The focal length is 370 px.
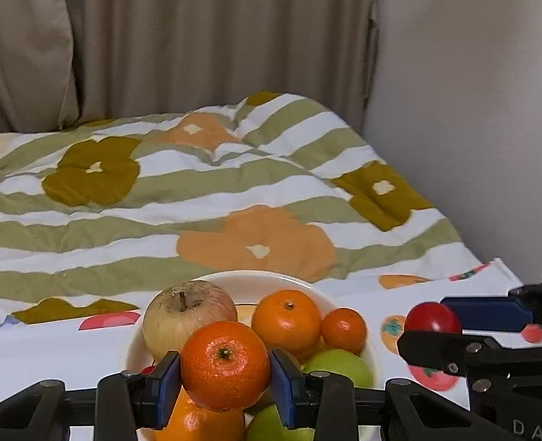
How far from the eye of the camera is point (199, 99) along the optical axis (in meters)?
1.253

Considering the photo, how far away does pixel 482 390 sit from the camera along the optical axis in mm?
100

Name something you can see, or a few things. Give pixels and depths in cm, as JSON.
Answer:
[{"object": "tangerine", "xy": [224, 366], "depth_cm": 12.8}, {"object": "pale apple", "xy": [182, 319], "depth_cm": 24.3}, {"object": "mat", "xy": [9, 363], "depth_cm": 25.2}, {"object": "red fruit", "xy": [432, 319], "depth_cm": 16.7}]

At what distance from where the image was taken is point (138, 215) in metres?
0.729

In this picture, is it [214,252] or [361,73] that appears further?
[361,73]

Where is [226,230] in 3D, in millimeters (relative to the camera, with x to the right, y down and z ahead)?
(-86, 19, 716)

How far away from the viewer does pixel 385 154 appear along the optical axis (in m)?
1.327

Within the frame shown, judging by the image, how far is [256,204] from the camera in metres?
0.771

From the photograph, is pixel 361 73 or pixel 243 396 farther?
pixel 361 73

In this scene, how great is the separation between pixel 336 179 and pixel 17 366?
82.5 centimetres

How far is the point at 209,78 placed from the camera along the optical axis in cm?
122.3

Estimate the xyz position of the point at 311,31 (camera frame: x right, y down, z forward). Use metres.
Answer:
(0.163, -0.693, 1.221)

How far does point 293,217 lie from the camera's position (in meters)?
0.744

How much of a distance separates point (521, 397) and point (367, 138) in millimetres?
1419

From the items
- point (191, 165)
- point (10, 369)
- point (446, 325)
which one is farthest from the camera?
point (191, 165)

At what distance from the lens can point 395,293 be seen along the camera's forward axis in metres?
0.380

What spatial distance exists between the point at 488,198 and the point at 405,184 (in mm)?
269

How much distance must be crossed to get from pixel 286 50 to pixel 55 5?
792 mm
